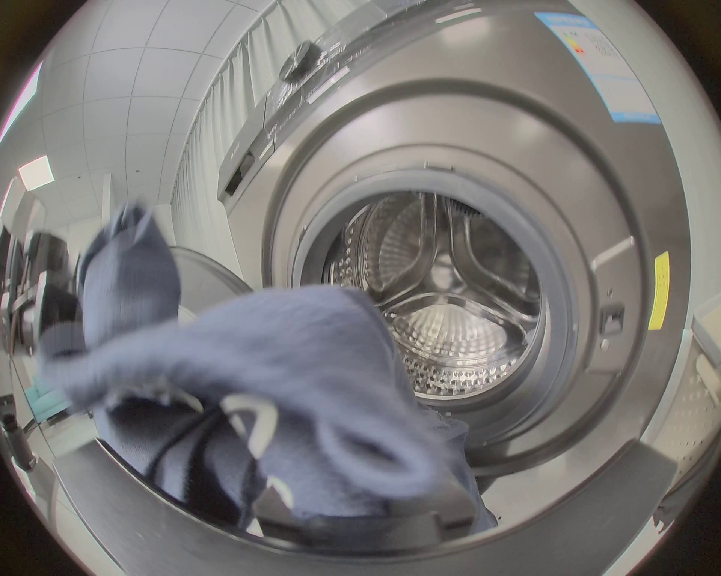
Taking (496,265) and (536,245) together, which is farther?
(496,265)

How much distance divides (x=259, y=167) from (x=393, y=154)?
0.20 metres

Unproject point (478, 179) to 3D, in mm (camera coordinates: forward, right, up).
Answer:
(115, 83, 77)

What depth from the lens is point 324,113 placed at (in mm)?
153

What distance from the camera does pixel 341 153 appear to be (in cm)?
17.0

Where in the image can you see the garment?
[301,375]

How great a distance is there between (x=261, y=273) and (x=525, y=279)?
0.52 metres

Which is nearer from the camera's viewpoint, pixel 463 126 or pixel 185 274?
pixel 463 126

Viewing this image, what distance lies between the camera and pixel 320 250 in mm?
247

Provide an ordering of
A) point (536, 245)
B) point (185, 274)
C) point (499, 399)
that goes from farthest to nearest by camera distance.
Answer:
1. point (185, 274)
2. point (499, 399)
3. point (536, 245)

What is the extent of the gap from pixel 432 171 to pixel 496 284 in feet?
1.13

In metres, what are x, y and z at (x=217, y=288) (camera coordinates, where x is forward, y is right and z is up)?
(0.247, -0.211, -0.002)

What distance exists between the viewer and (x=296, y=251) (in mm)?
237

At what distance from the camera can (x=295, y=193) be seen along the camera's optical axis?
219 millimetres

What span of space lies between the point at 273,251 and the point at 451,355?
46.4 centimetres

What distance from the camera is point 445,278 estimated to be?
42.4cm

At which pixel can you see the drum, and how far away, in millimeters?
(444, 299), 446 millimeters

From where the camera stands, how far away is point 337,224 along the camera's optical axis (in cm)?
21.7

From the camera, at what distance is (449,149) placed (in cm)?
12.1
